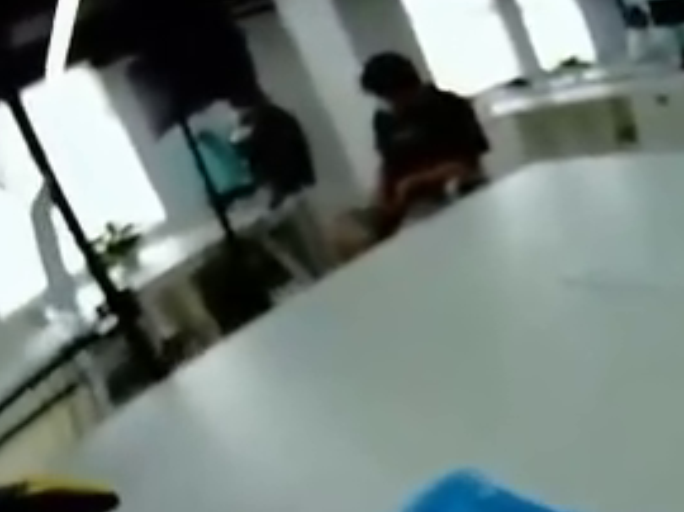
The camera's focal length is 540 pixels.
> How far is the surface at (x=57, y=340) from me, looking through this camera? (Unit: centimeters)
About 82.8 centimeters
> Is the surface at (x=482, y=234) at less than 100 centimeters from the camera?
Yes
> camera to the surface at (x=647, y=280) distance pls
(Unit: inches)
About 18.2 inches
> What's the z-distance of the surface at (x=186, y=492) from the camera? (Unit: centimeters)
About 42.1 centimeters
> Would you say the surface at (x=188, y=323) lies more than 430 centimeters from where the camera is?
No
